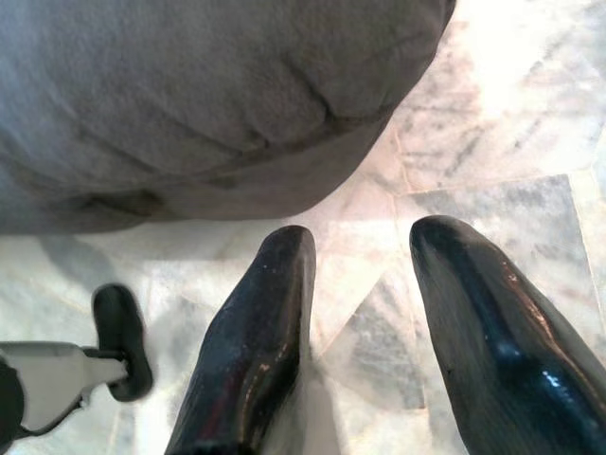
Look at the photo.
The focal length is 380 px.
closest to lens, pixel (248, 292) or pixel (83, 251)	pixel (248, 292)
depth reading for pixel (374, 394)	616 millimetres
pixel (414, 173) range from camera	660 millimetres
lens-to-pixel (276, 326) distance	61 millimetres
sensor-to-pixel (406, 294) distance	631 millimetres
